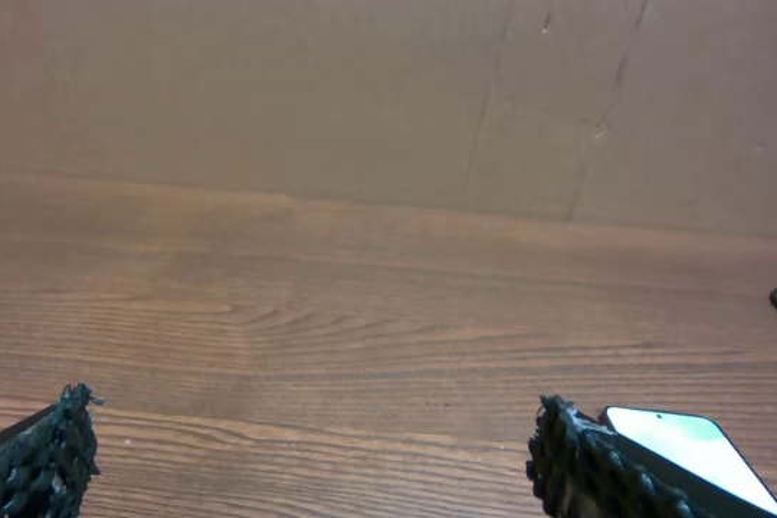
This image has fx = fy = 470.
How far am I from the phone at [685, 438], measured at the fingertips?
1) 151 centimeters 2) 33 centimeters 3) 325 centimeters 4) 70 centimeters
2
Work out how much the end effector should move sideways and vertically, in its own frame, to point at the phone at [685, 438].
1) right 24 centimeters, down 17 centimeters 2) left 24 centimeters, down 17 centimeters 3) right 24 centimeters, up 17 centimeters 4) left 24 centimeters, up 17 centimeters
1
